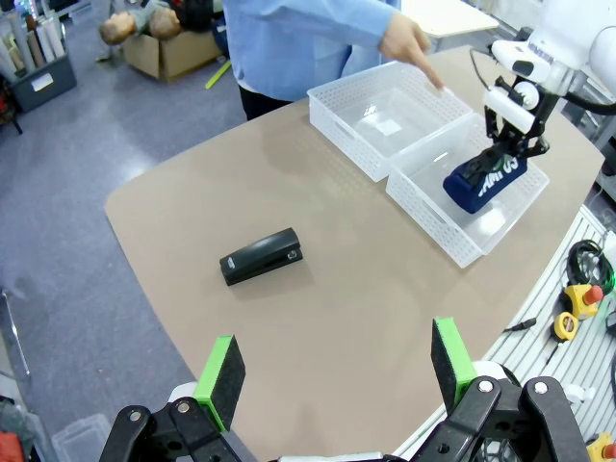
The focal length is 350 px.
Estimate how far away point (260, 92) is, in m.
0.770
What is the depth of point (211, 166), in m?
0.601
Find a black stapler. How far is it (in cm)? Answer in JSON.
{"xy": [276, 250], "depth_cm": 47.9}
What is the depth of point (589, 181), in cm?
71.6
